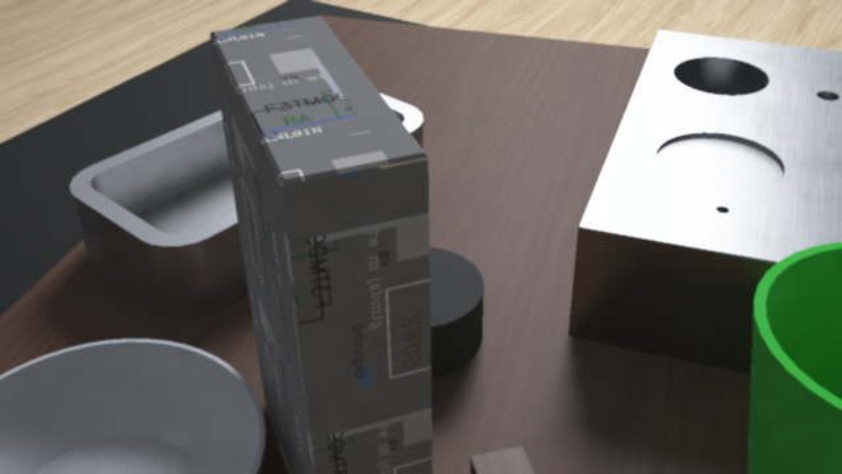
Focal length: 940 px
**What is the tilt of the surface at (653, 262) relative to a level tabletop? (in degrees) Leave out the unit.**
90

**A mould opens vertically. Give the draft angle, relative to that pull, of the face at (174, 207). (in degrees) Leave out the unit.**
90

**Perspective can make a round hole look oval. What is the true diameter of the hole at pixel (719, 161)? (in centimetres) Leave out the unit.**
5.0

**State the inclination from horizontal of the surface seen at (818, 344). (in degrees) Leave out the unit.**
81

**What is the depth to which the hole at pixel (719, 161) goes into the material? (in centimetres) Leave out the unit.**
0.3

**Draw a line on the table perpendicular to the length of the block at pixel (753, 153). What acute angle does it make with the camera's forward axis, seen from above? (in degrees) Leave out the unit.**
70

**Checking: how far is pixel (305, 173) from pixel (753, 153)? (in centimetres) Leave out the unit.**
25.3

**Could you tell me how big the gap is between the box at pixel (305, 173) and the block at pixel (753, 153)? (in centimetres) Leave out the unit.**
8.8

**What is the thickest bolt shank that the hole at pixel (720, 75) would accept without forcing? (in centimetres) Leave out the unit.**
4.4

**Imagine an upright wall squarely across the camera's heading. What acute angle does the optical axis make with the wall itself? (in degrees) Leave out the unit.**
56

